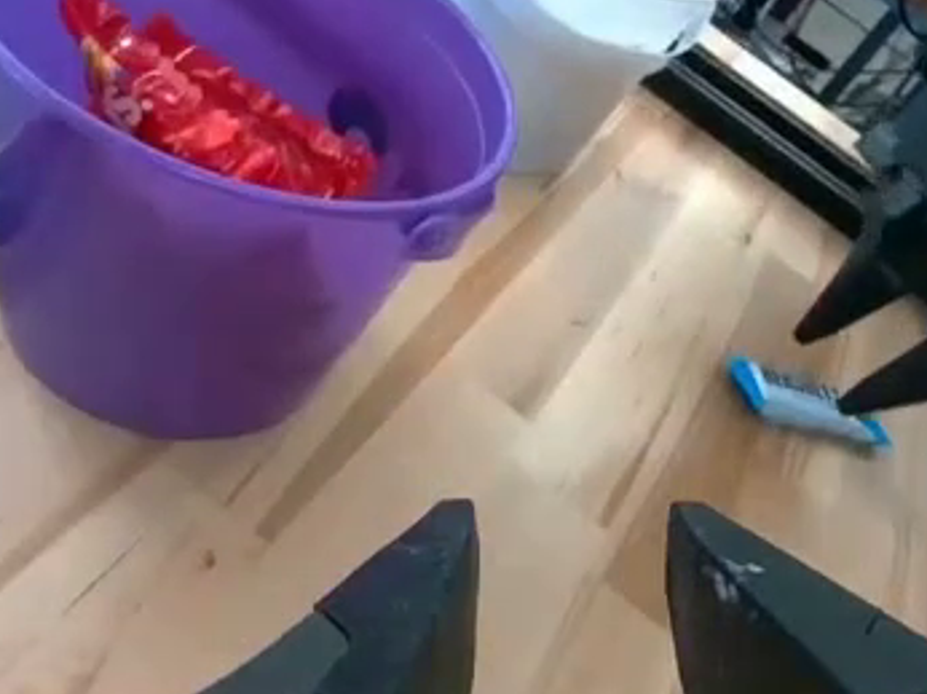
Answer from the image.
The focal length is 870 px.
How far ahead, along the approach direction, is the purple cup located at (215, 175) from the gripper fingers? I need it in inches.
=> Close to 3.4 in.
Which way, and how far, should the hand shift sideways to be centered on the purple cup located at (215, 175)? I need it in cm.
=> Just about 6.9 cm left.
